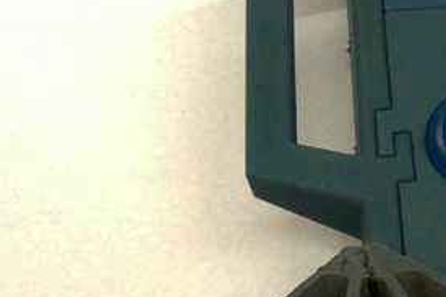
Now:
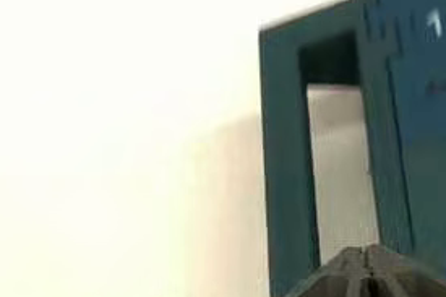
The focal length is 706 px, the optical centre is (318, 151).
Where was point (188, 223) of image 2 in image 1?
[164, 97]
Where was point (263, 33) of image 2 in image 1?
out of view
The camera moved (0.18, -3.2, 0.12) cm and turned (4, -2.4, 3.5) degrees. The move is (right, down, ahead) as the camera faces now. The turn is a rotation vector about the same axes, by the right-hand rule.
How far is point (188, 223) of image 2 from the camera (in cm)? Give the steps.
In image 1: (164, 97)
Lens distortion: small
Corrected for the turn = (164, 97) rotated by (-4, 2.4, -3.5) degrees = (194, 155)
Parallax in y = 155 - 223 = -68 px
Pixels from centre = 155 - 151 = 4 px
Depth = (focal length × move down - pixels from centre × move ahead) / parallax = (706 × (-3.2) - 4 × 0.12) / (-68) = (-2259.2 - 0.48) / (-68) = -2259.68 / (-68) = 33.2 cm
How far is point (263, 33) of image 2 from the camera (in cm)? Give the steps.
In image 1: out of view, so can't triangulate
Estimated depth ≈ 27.1 cm
